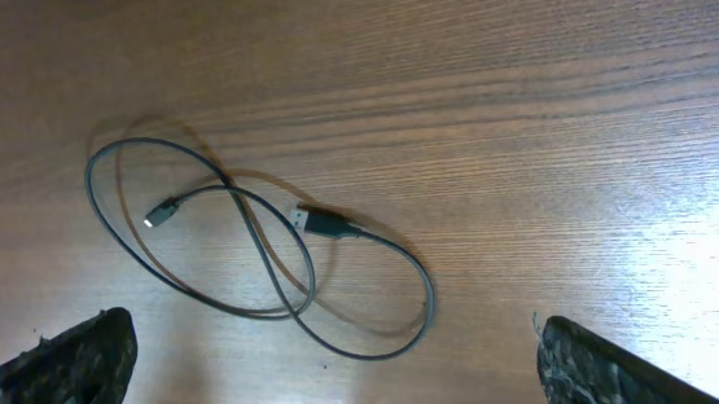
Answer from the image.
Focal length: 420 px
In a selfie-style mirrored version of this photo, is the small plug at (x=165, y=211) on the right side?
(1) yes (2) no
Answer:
(1)
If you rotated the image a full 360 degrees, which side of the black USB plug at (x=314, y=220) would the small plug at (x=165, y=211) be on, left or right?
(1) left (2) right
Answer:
(1)
